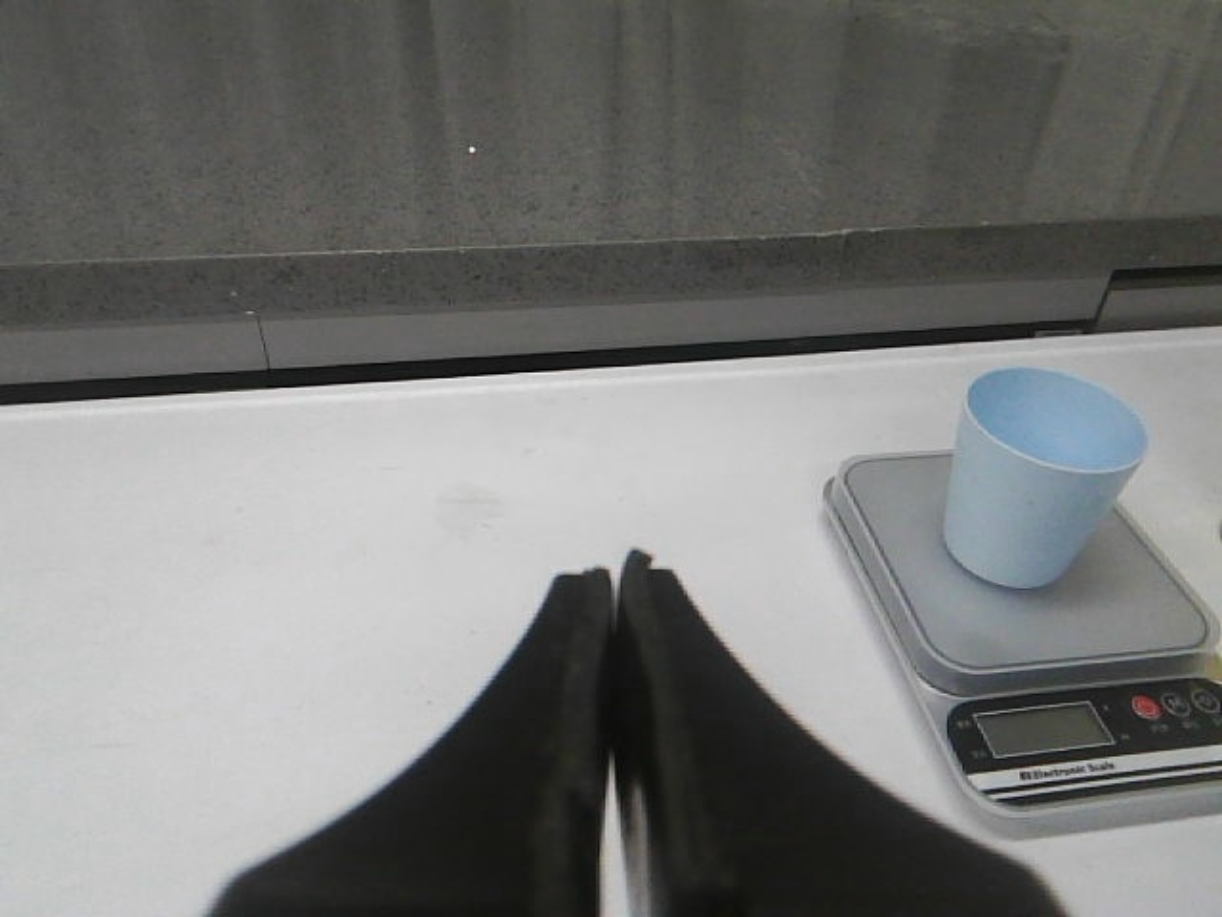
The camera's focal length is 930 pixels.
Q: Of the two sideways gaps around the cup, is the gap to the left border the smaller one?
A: No.
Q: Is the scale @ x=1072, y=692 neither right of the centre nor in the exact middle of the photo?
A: No.
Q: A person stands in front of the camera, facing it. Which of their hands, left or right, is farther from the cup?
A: Right.
